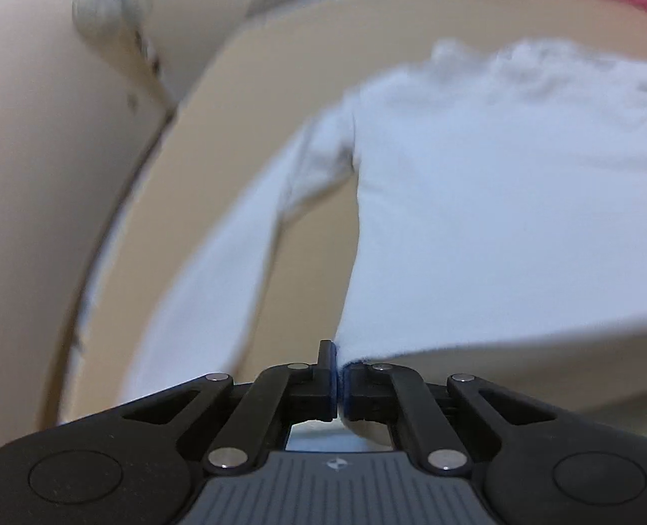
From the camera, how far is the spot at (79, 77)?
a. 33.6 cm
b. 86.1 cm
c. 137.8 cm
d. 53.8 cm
c. 137.8 cm
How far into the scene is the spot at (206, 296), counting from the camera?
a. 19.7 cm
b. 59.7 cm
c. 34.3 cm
c. 34.3 cm
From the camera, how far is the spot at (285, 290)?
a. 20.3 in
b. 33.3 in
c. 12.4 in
c. 12.4 in
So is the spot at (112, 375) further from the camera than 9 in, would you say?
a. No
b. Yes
b. Yes
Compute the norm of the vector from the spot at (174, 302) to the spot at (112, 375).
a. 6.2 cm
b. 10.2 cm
b. 10.2 cm
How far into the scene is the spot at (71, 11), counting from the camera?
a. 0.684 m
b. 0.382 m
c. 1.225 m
c. 1.225 m
